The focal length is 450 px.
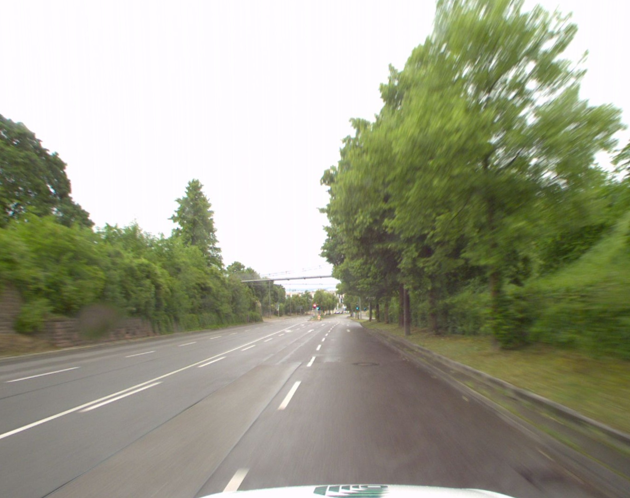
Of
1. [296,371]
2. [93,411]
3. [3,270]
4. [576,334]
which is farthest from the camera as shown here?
[3,270]

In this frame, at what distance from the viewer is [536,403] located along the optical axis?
5.92m

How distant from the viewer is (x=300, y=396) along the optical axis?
8.22 metres

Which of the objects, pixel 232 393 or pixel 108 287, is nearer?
pixel 232 393

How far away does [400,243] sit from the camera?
17645 mm

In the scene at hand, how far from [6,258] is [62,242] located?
3.40 m

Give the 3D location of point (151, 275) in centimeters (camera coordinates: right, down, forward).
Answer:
(-1059, 184, 3059)

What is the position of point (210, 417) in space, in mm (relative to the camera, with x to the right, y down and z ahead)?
(-1576, 2526, 6769)

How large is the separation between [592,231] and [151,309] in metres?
26.1

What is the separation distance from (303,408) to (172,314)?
28.7 m

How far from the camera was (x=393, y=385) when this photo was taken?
912cm

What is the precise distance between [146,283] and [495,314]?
24.3m

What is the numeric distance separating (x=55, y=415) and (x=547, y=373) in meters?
7.92

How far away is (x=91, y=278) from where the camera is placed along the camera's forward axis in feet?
76.9

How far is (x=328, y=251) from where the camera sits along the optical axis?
29.3m

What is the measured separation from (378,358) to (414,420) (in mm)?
8838

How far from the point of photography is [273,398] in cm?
811

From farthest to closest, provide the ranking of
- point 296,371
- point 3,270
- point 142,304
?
point 142,304 > point 3,270 > point 296,371

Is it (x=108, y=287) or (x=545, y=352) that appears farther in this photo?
(x=108, y=287)

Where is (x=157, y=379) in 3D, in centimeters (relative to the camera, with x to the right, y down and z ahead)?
(-374, 310, 1086)

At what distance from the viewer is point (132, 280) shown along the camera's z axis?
29.0 metres

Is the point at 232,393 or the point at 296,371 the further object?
the point at 296,371

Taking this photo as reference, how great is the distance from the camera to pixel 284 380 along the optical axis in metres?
10.4
